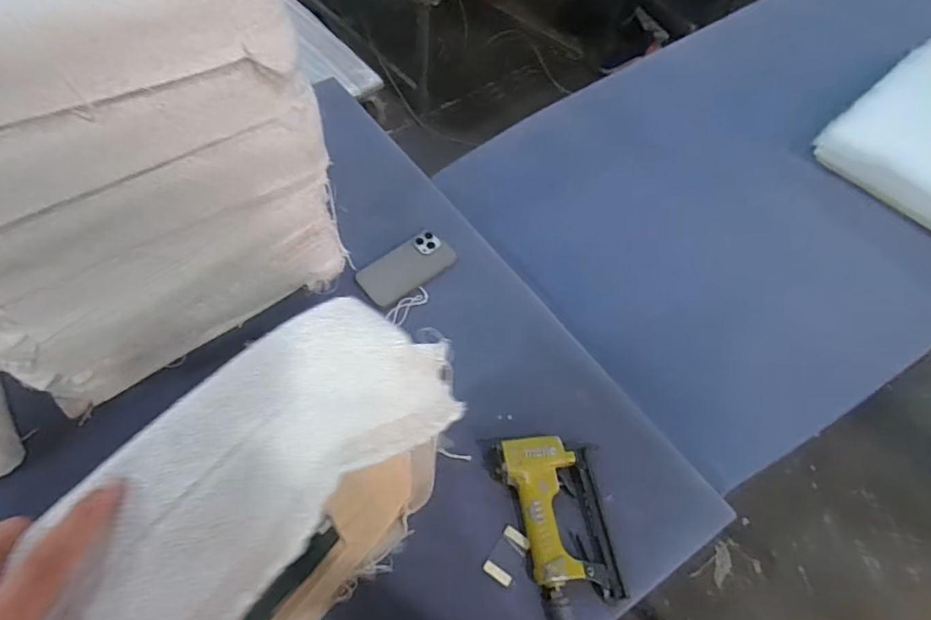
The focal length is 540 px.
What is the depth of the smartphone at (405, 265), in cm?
89.7
